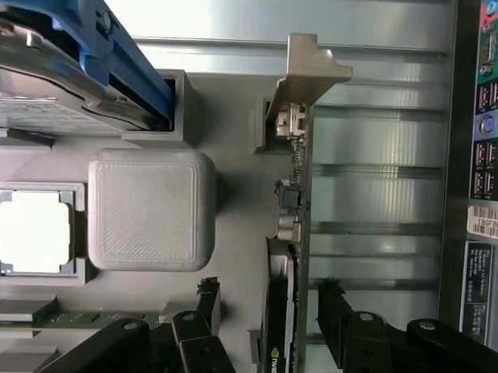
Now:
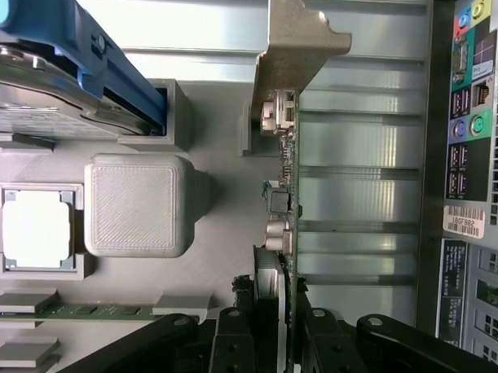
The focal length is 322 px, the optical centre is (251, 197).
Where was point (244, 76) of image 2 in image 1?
[255, 68]
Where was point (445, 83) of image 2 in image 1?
[470, 75]
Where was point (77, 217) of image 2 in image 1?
[77, 218]
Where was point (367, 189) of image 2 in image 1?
[385, 188]
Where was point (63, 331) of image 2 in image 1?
[63, 341]
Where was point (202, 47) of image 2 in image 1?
[210, 37]
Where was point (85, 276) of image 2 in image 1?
[87, 281]
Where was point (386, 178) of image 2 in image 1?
[405, 177]
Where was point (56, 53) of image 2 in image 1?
[54, 26]
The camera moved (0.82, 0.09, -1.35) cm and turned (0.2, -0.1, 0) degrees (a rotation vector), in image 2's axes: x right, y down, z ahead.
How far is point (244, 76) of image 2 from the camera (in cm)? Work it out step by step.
In image 1: (255, 68)
Lens distortion: small
Corrected for the turn = (255, 68) rotated by (-0.2, 0.1, 0) degrees = (256, 69)
Parallax in x = 256 - 244 = 12 px
Pixels from centre = 256 - 251 = 5 px
Depth = (focal length × move right - pixels from centre × move ahead) / parallax = (322 × 0.82 - 5 × (-1.35)) / 12 = (264.04 - (-6.75)) / 12 = 270.79 / 12 = 22.6 cm
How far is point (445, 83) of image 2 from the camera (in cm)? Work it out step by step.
In image 1: (470, 75)
Lens distortion: small
Corrected for the turn = (470, 75) rotated by (-0.2, 0.1, 0) degrees = (471, 76)
Parallax in x = 471 - 445 = 26 px
Pixels from centre = 471 - 251 = 220 px
Depth = (focal length × move right - pixels from centre × move ahead) / parallax = (322 × 0.82 - 220 × (-1.35)) / 26 = (264.04 - (-297)) / 26 = 561.04 / 26 = 21.6 cm
